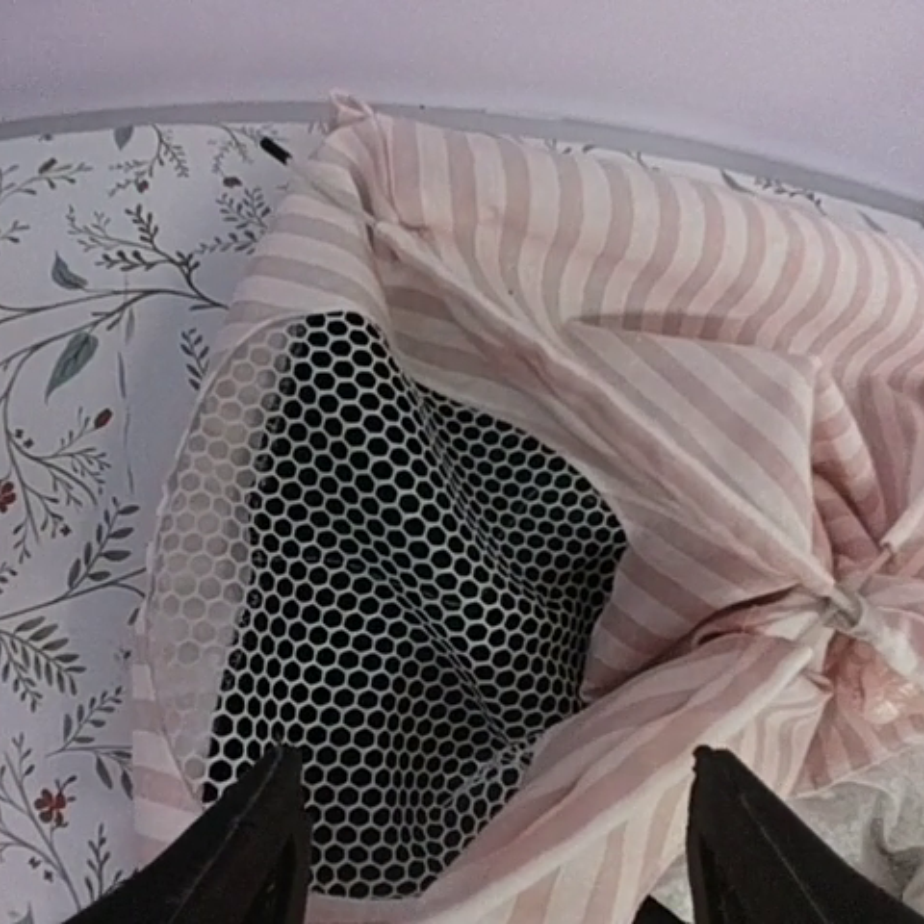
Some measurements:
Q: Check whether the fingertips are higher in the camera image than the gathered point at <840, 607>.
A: No.
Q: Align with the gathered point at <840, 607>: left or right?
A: Right.
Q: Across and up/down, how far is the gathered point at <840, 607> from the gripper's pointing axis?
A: 10.0 centimetres right / 2.7 centimetres down.
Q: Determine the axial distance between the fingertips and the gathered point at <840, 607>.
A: About 7.3 centimetres.
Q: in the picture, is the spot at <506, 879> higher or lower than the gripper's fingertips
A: Lower.
